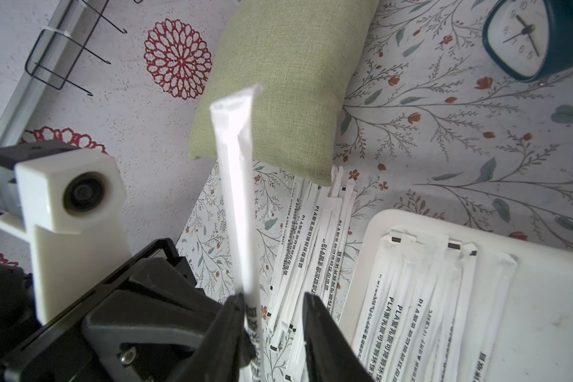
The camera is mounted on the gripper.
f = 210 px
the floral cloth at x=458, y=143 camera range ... 25 cm
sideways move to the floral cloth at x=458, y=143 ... right by 22 cm
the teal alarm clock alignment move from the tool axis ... right by 26 cm, then up by 12 cm
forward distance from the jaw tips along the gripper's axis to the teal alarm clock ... 21 cm
